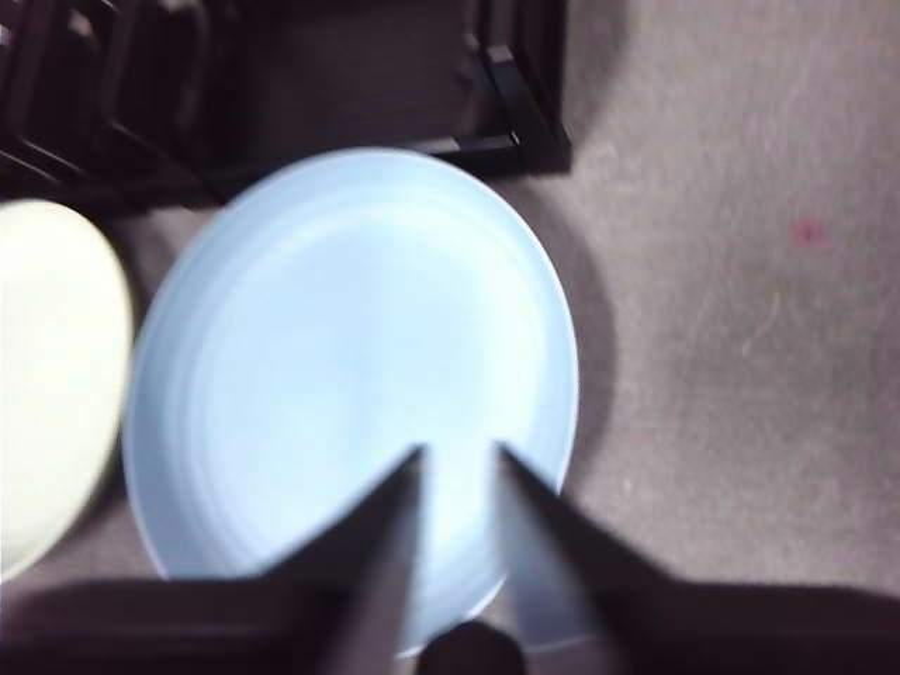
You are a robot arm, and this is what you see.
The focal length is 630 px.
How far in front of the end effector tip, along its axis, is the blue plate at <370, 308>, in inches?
Approximately 6 in.
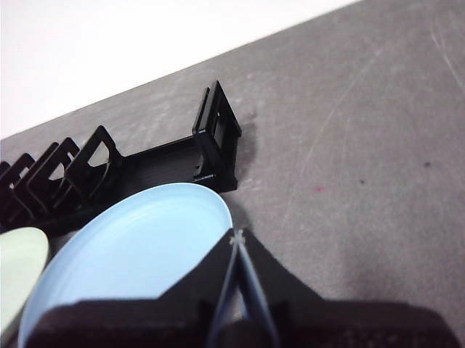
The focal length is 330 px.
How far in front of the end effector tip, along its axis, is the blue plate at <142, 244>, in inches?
Approximately 6 in.
